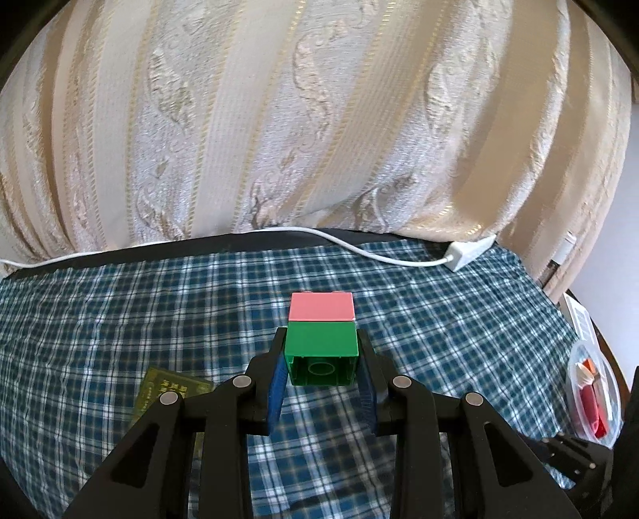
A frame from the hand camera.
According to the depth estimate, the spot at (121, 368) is 0.175 m from the camera.
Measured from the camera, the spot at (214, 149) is 0.259 m away.
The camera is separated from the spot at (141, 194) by 0.255 m.
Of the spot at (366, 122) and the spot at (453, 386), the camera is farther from the spot at (366, 122).
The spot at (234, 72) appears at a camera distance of 0.199 m.
